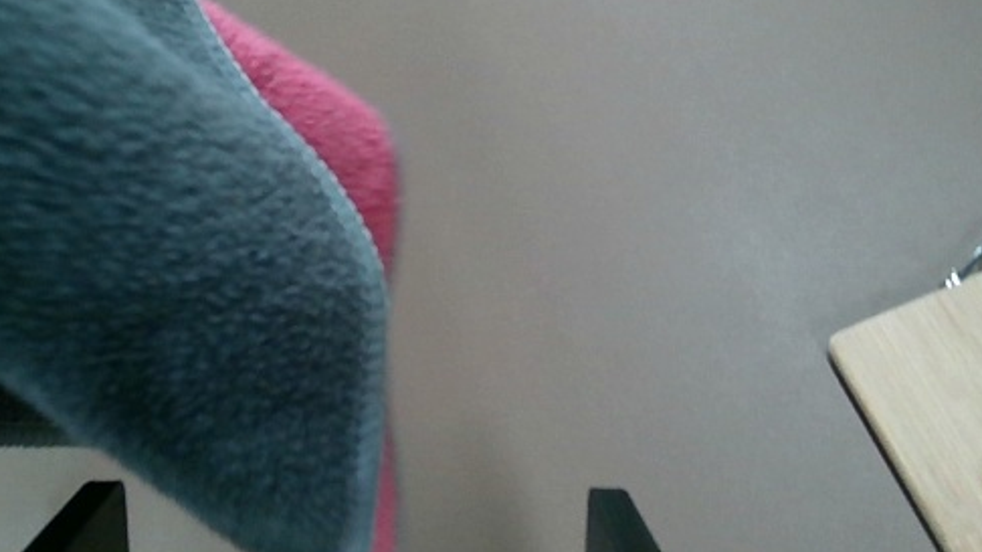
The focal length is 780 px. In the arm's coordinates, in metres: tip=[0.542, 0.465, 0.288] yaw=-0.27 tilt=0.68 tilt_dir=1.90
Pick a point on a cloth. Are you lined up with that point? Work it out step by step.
Cloth: at (69, 199)
Where the gripper would land, going straight down: (367, 504)
Gap right in the picture ≈ -0.016 m
Gap up in the picture ≈ 0.043 m
Picture right, in the arm's axes = (cos(yaw), sin(yaw)) = (cos(-0.27), sin(-0.27)) = (0.964, -0.267)
Picture up, in the arm's axes = (-sin(yaw), cos(yaw)) = (0.267, 0.964)
Move = gap right × picture right + gap up × picture up = -0.016 × (0.964, -0.267) + 0.043 × (0.267, 0.964) = (-0.004, 0.046) m
Target = tip + move = (0.542, 0.465) + (-0.004, 0.046) = (0.538, 0.511) m
Length of the move = √((-0.004)² + 0.046²) = 0.046 m
Lined up (within 0.02 m)? 0.046 ≥ 0.02, so no
